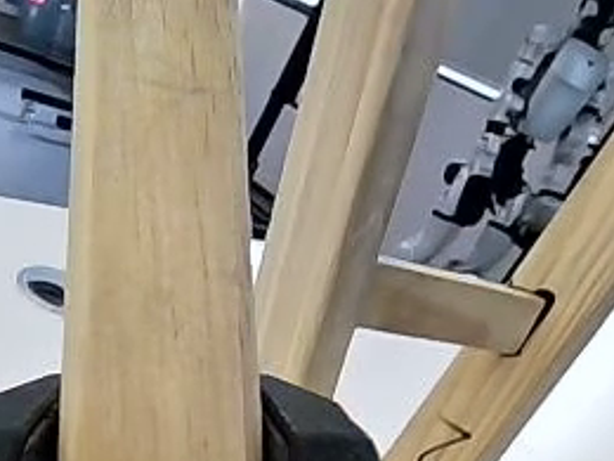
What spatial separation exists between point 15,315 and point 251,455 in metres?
0.345

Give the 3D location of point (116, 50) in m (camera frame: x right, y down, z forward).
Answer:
(-0.026, -0.024, 0.098)

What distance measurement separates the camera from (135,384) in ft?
0.238

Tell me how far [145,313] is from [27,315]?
0.340 m

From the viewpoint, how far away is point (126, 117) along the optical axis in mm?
93

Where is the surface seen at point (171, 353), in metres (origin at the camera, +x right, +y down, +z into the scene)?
(-0.015, 0.013, 0.076)

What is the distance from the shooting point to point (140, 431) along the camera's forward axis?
0.070 metres

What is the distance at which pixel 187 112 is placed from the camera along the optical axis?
0.096m

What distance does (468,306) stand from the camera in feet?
0.736

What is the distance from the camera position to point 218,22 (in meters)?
0.105

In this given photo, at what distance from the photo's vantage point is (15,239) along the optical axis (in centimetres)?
46.2

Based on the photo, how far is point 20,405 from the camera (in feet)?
0.245

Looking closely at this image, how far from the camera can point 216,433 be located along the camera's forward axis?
0.236 ft

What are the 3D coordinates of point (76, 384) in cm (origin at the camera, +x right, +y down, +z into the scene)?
(-2.4, 1.6, 7.2)
